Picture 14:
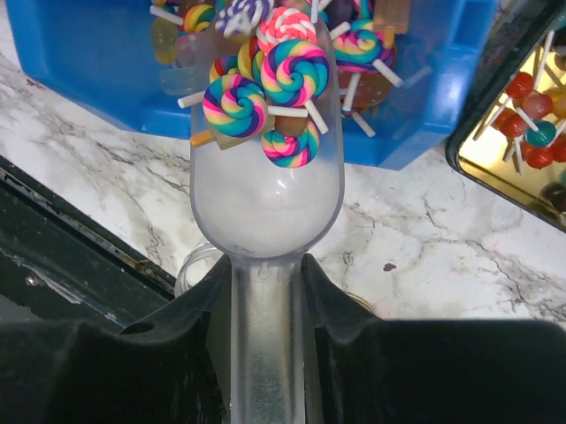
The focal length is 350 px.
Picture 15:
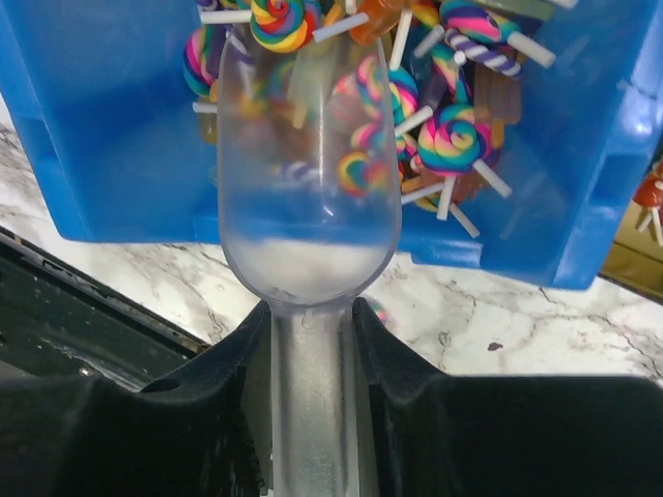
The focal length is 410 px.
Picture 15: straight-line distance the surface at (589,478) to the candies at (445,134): 128 millimeters
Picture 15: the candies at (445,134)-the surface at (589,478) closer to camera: The surface at (589,478)
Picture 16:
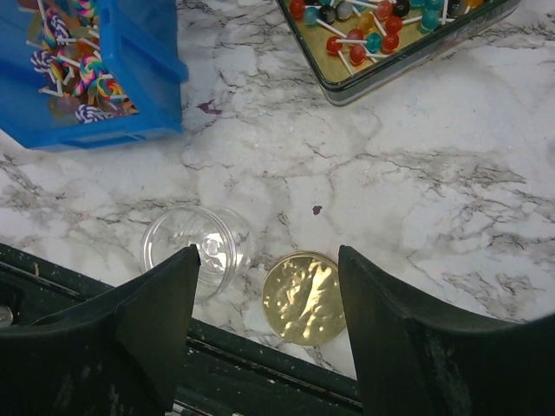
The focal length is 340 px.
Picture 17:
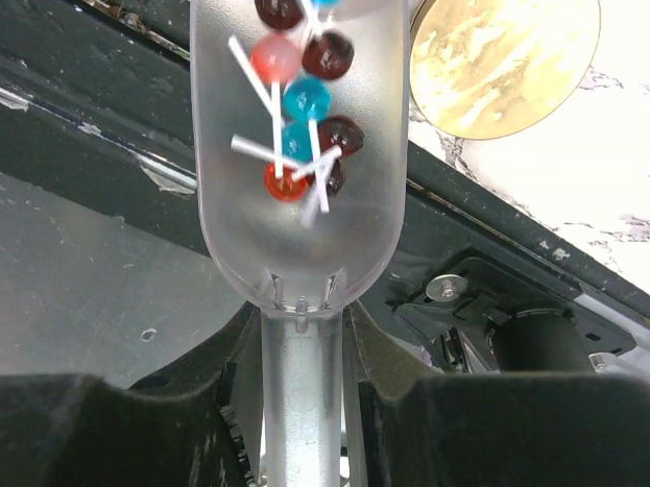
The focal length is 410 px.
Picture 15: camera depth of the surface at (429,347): 277 millimeters
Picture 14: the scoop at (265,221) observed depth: 124 millimeters
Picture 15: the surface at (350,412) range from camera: 120 millimeters
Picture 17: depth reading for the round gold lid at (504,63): 187 millimeters
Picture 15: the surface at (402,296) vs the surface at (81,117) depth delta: 145 millimeters
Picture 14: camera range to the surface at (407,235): 256 millimeters
